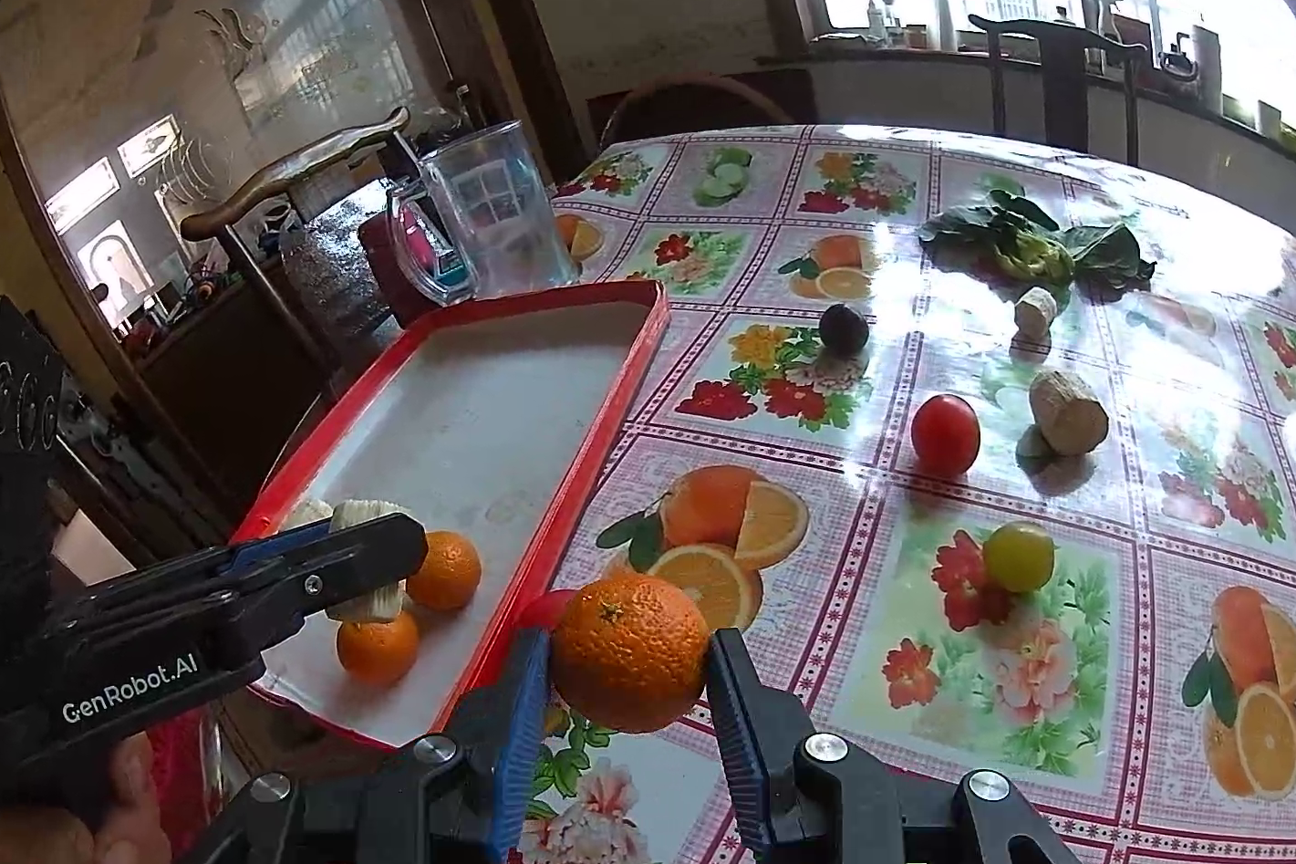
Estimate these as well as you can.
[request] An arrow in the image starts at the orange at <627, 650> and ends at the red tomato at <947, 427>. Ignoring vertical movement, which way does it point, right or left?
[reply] right
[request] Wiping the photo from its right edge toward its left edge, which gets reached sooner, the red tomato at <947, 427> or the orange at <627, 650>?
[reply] the red tomato
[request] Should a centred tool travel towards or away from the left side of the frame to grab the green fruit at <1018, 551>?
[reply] away from
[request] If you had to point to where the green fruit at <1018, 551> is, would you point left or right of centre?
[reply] right
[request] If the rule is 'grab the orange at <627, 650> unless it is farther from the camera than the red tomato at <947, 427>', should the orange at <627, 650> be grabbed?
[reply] yes
